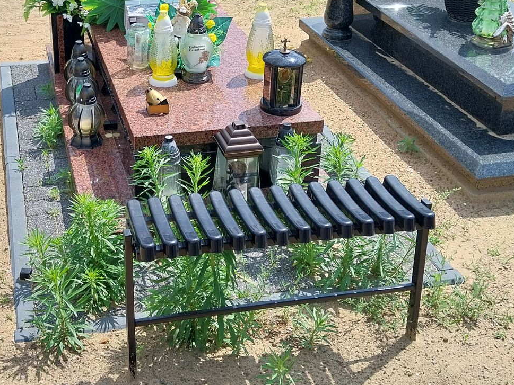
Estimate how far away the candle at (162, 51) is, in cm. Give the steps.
Opposite edges: (163, 3), (162, 88)
Real size ≈ 30.9 cm
Size in pixels = √((163 - 162)² + (88 - 3)²) = 85 px
Focal length ≈ 810 px
Distance from the camera = focal length · real size / size in pixels = 810 · 30.9 / 85 = 294.5 cm
